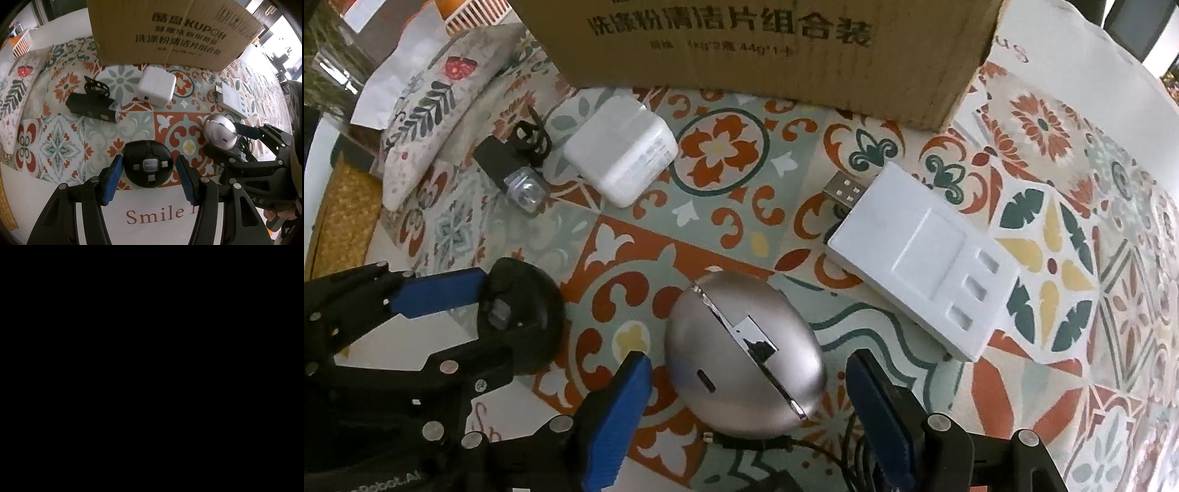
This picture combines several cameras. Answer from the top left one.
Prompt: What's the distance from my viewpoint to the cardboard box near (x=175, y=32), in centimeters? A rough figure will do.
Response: 11 cm

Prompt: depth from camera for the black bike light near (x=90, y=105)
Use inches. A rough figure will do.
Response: 5 in

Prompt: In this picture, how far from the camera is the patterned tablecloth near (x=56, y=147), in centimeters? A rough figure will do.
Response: 12 cm

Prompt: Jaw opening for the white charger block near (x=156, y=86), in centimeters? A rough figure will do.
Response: 4 cm

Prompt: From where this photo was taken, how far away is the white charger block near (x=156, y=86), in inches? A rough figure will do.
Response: 5 in

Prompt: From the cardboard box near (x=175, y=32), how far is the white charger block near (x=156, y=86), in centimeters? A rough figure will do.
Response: 8 cm

